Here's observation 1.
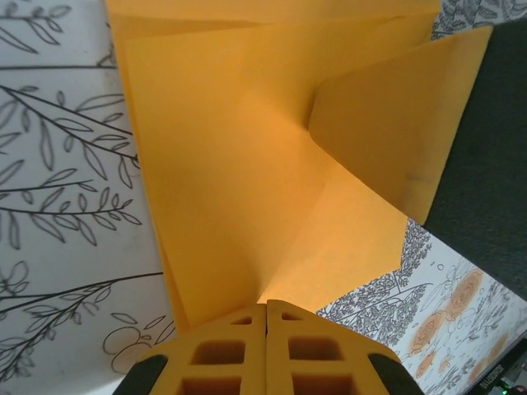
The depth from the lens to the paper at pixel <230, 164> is 79 mm.
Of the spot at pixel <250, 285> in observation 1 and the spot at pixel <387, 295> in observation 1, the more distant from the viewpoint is the spot at pixel <387, 295> in observation 1.
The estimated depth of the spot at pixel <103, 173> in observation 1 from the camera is 65 mm.
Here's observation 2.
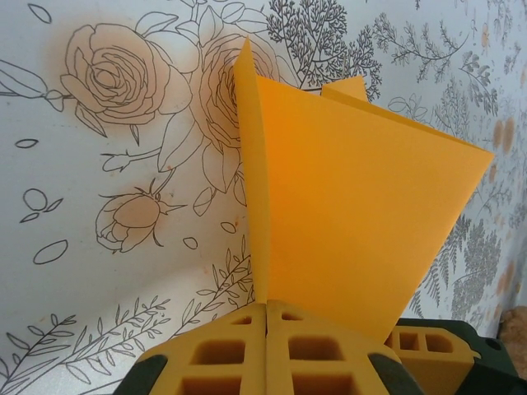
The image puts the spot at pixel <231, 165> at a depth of 115 mm.
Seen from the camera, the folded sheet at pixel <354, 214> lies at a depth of 101 mm.
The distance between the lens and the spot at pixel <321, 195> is 101 mm.
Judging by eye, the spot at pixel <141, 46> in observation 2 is 90 mm from the camera.
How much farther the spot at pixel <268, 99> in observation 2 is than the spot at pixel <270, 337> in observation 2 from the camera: 31 mm.
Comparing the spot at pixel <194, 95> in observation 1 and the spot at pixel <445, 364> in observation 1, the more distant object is the spot at pixel <445, 364> in observation 1.
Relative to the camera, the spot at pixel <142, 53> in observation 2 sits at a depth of 90 mm.
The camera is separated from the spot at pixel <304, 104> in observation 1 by 85 mm.
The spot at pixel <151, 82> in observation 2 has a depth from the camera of 93 mm.
